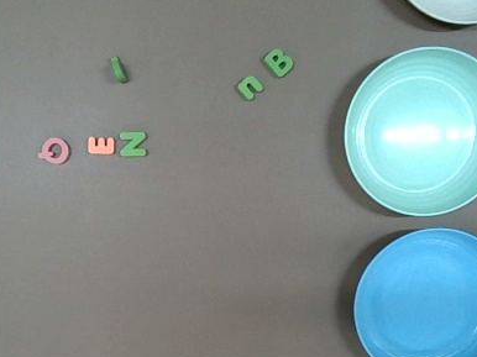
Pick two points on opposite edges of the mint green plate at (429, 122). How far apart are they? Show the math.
Real size ≈ 19.8 cm
Opposite edges: (428, 47), (428, 215)
Apparent size = 215 − 47 = 168 px
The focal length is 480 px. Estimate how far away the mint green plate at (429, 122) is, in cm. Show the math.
Depth = focal length × real size / apparent size = 480 × 19.8 / 168 = 56.6 cm
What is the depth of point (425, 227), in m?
0.606
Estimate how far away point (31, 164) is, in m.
0.606
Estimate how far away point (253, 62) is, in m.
0.585
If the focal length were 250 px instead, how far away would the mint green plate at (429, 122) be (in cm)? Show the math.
Depth = focal length × real size / apparent size = 250 × 19.8 / 168 = 29.5 cm
